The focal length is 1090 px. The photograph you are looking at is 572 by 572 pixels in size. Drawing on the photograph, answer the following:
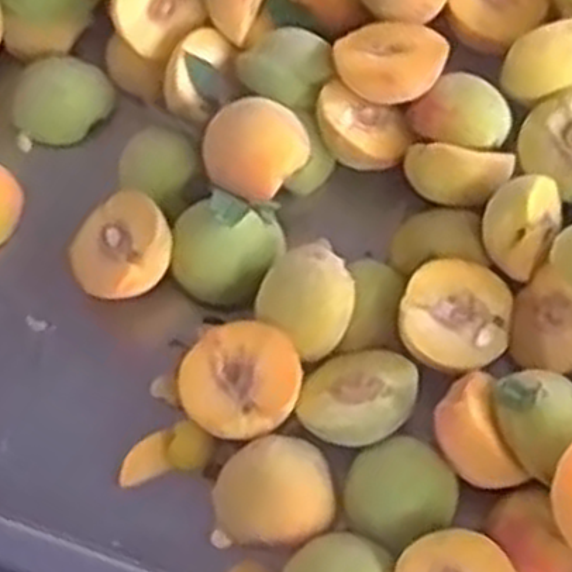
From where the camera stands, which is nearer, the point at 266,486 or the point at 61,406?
the point at 266,486

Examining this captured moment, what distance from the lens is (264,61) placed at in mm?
657

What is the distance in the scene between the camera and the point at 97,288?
61.7 centimetres

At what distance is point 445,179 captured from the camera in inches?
23.97

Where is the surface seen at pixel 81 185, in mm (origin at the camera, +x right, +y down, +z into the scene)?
(-120, -59, 660)

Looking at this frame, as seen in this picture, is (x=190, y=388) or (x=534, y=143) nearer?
(x=190, y=388)

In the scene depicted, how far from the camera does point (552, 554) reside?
1.673ft

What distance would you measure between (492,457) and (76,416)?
22.8cm

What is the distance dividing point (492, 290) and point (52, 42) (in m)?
0.33

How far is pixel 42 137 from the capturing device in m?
0.69

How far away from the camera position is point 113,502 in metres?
0.57

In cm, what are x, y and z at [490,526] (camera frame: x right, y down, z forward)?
(10.2, 12.0, 53.1)

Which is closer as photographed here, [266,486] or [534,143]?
[266,486]

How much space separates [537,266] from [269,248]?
14.8 centimetres

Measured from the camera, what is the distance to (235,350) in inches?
22.60

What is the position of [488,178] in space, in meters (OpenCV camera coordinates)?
(0.112, -0.060, 0.601)

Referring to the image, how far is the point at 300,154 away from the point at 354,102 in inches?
2.33

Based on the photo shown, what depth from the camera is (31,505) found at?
0.57 metres

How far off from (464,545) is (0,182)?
349mm

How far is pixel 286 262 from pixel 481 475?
0.509ft

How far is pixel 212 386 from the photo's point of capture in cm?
56.9
